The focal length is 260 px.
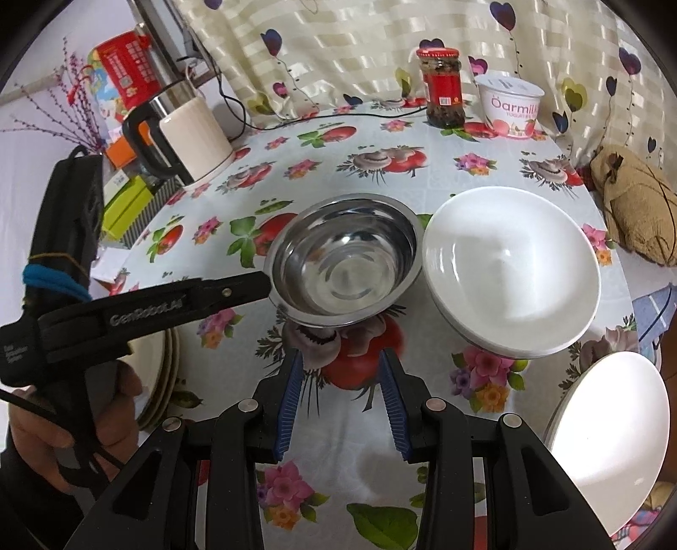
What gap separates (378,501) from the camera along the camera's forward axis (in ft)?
0.408

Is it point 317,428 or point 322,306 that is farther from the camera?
point 322,306

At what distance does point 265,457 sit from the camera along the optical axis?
0.201ft

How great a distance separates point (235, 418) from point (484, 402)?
15.1 cm

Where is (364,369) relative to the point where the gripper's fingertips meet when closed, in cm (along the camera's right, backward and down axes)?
(1.8, -5.0, 2.2)

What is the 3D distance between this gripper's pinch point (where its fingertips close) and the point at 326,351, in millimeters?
68

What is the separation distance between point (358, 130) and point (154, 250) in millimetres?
426

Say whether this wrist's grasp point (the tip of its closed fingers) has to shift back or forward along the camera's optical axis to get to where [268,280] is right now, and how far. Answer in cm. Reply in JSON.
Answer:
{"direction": "forward", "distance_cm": 4.4}

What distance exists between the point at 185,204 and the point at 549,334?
22.63 inches

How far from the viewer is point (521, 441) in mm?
52

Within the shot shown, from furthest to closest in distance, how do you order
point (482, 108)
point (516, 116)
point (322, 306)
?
point (482, 108)
point (516, 116)
point (322, 306)

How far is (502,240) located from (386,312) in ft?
0.333

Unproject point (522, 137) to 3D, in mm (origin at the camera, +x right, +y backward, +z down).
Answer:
(282, -273, -230)

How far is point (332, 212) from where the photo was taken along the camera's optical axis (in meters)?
0.224

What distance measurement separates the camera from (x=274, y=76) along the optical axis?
17.30 inches

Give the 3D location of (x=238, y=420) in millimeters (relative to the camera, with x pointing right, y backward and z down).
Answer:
(-30, -68, 40)

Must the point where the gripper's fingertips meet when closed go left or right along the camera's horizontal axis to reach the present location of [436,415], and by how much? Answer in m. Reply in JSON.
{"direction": "right", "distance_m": 0.029}

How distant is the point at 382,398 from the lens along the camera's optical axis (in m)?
0.164

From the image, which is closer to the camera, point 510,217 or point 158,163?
point 510,217

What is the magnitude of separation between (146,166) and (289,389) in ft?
1.652

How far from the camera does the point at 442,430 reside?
2.48 inches

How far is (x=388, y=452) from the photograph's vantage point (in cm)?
14.3

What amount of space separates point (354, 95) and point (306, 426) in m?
0.583

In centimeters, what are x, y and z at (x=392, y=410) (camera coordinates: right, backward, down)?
(2.0, -8.7, 4.5)

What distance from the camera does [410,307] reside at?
0.639 ft

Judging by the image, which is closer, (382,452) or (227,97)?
(382,452)

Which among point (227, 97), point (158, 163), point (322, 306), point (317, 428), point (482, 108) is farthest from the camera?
point (227, 97)
